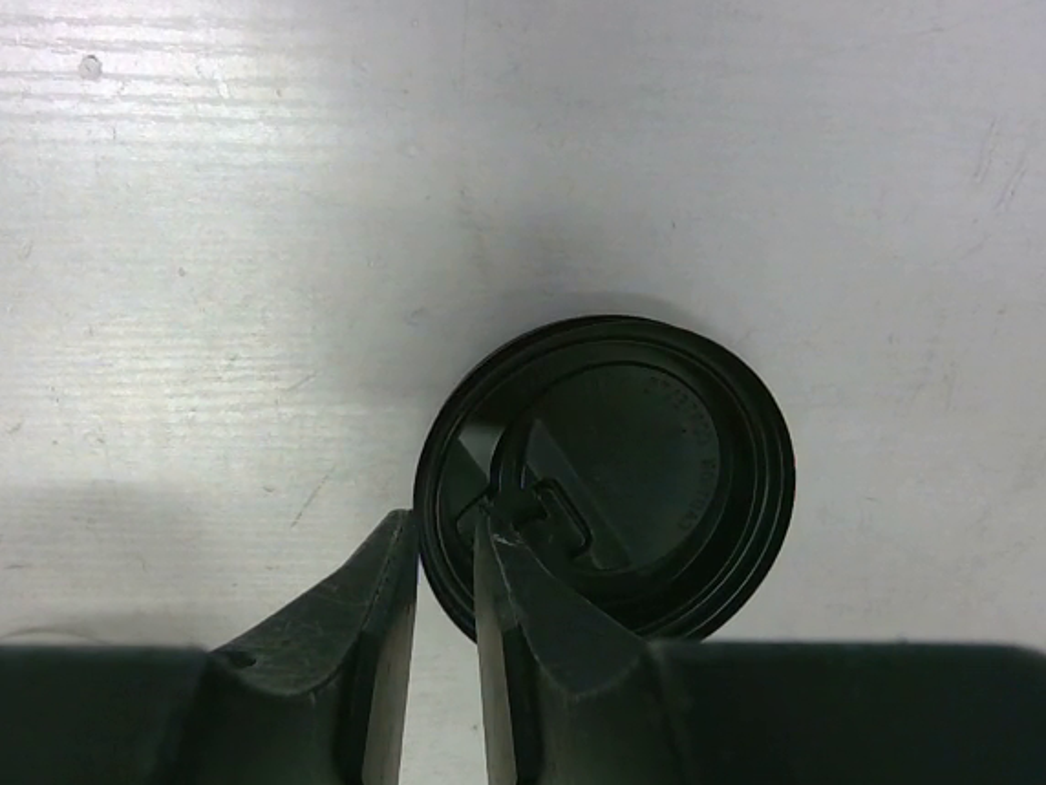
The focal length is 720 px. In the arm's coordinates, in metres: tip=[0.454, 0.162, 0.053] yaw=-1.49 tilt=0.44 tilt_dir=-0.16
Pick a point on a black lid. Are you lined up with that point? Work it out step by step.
Black lid: at (620, 438)
Spot straight below the gripper: (440, 513)
Gap right in the picture ≈ 0.039 m
Gap up in the picture ≈ 0.015 m
Picture right, in the arm's axes = (cos(yaw), sin(yaw)) = (cos(-1.49), sin(-1.49)) = (0.081, -0.997)
Picture up, in the arm's axes = (-sin(yaw), cos(yaw)) = (0.997, 0.081)
Move = gap right × picture right + gap up × picture up = 0.039 × (0.081, -0.997) + 0.015 × (0.997, 0.081) = (0.018, -0.038) m
Goal = tip + move = (0.454, 0.162) + (0.018, -0.038) = (0.472, 0.124) m
Length of the move = √(0.018² + (-0.038)²) = 0.042 m
Lined up (within 0.02 m)? 0.042 ≥ 0.02, so no
